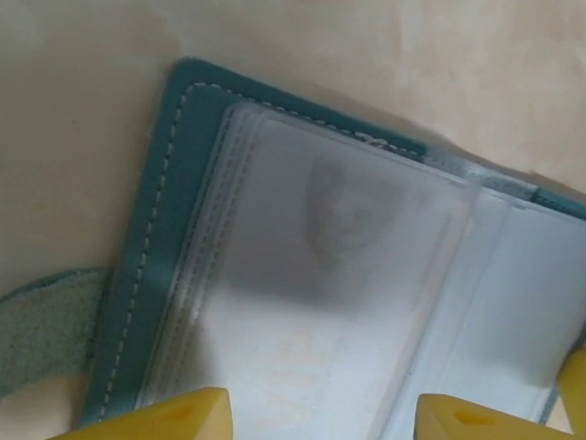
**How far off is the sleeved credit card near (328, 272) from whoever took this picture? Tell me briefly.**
The range from the camera to the sleeved credit card near (328, 272) is 10.8 cm.

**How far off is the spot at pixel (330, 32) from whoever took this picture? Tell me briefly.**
The range from the camera to the spot at pixel (330, 32) is 9.7 cm.

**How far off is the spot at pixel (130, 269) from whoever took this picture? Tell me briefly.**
The range from the camera to the spot at pixel (130, 269) is 9.3 cm.

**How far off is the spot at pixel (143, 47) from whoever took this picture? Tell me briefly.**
The range from the camera to the spot at pixel (143, 47) is 8.5 cm.

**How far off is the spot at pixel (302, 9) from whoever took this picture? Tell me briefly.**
The range from the camera to the spot at pixel (302, 9) is 9.4 cm.

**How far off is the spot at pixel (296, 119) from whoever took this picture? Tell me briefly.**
The range from the camera to the spot at pixel (296, 119) is 9.7 cm.

